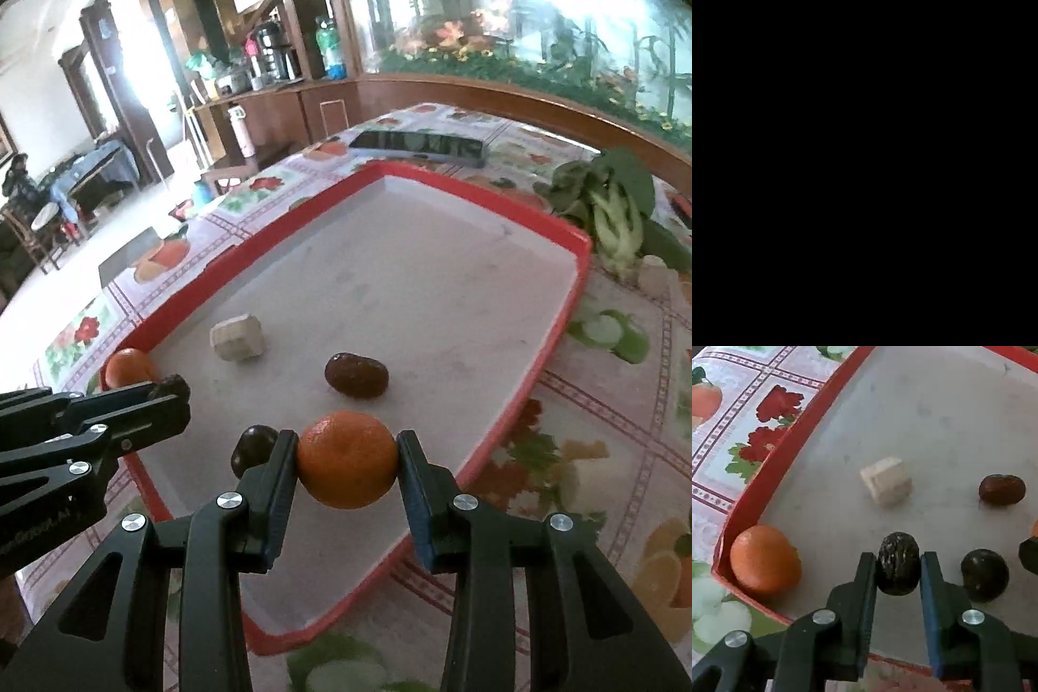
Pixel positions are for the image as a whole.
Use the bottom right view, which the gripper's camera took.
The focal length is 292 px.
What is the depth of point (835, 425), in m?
0.197
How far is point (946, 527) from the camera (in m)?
0.171
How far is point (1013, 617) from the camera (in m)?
0.147
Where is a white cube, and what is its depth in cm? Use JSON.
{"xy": [886, 482], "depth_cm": 15.3}
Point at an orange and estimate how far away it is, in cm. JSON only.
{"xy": [765, 559], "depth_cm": 11.3}
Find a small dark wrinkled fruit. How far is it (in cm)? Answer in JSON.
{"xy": [897, 559], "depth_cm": 11.4}
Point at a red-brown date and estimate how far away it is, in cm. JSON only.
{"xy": [1001, 489], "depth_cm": 17.3}
